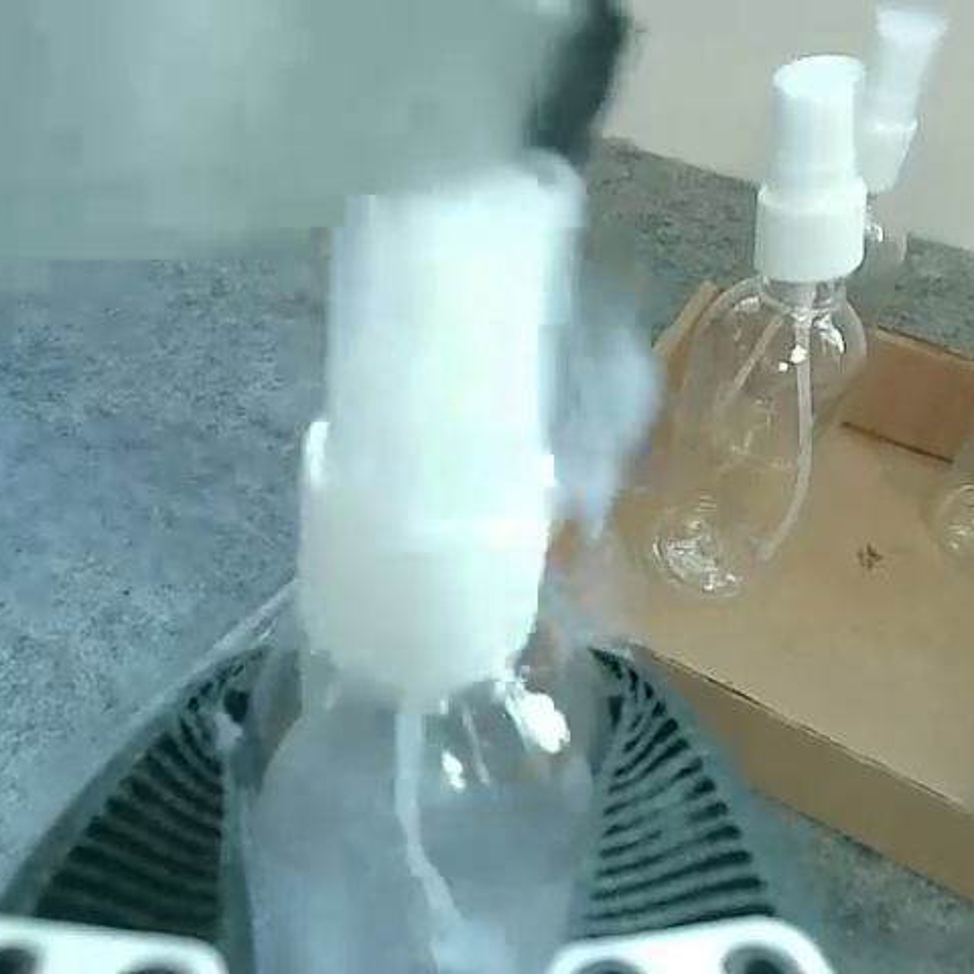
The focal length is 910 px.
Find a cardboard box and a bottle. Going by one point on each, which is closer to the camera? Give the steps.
Cardboard box: pixel (893, 690), depth ≈ 25.1 cm
Bottle: pixel (776, 354), depth ≈ 21.9 cm
Depths: 21.9 < 25.1
Answer: bottle
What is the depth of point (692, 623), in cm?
26.6
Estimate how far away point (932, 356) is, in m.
0.29
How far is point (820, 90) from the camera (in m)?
0.18
